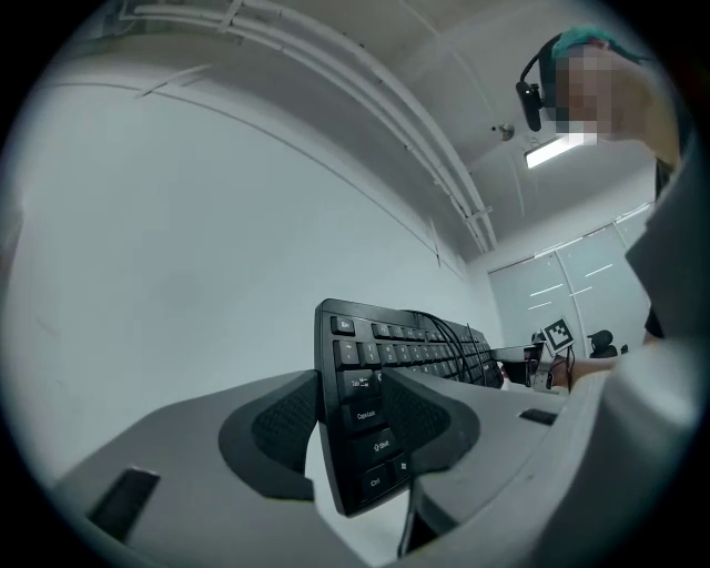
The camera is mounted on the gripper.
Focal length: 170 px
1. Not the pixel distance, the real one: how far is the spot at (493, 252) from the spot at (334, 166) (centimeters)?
Roughly 281.9cm.
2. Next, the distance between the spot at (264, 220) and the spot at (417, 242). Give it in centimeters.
Roughly 119.7cm.
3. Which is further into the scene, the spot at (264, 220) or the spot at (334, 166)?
The spot at (334, 166).
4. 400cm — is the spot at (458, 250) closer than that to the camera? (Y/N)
Y.
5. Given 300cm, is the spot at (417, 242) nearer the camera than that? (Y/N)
Y.
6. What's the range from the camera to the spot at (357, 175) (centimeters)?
Roughly 108.8cm.
